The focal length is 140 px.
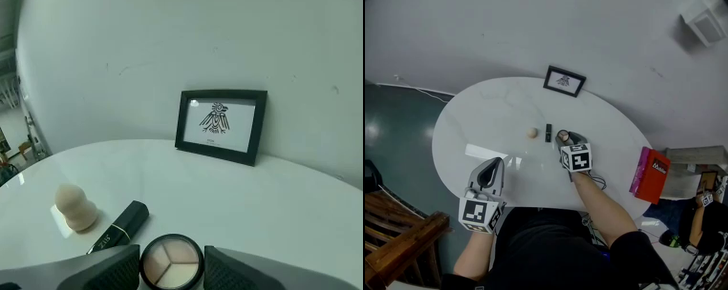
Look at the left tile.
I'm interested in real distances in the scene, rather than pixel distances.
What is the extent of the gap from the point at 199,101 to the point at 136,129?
0.223 metres

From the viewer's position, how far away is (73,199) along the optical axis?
0.390 ft

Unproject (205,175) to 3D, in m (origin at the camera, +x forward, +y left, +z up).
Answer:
(0.207, -0.036, -0.044)

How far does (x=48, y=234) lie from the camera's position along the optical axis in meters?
0.119

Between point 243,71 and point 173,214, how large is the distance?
233 millimetres

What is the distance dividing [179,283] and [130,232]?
0.065 metres

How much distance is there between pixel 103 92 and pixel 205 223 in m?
0.498

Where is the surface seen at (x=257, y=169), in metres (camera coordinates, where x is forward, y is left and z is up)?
(0.210, -0.117, -0.034)

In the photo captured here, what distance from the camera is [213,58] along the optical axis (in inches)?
9.39

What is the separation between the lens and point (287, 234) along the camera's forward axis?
0.108 meters

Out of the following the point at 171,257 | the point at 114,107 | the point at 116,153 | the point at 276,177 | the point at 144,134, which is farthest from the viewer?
the point at 114,107

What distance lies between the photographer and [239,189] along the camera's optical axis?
0.175 meters

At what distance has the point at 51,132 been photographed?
133.7cm

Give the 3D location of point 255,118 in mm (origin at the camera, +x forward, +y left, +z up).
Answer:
(215, -112, 43)

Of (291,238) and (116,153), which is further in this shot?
(116,153)

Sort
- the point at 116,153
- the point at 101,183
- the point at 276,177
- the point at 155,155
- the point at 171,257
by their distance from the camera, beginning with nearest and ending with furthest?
1. the point at 171,257
2. the point at 276,177
3. the point at 101,183
4. the point at 155,155
5. the point at 116,153

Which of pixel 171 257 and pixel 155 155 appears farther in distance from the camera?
pixel 155 155

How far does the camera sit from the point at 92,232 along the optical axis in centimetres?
12.6

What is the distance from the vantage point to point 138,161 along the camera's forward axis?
0.268 m

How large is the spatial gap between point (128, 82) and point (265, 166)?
0.370 metres

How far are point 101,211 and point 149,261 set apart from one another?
0.108 m

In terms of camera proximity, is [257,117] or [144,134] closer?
[257,117]

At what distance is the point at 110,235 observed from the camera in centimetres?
10.2
